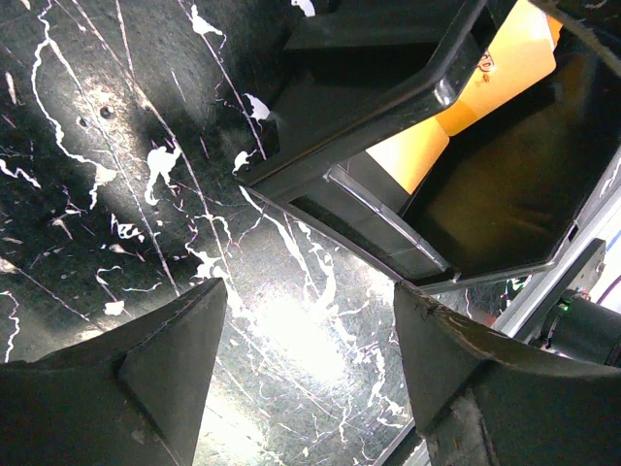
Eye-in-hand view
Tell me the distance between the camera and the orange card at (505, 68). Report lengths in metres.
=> 0.164
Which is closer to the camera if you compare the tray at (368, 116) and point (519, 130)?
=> tray at (368, 116)
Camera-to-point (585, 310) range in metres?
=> 0.380
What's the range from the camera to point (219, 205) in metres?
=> 0.147
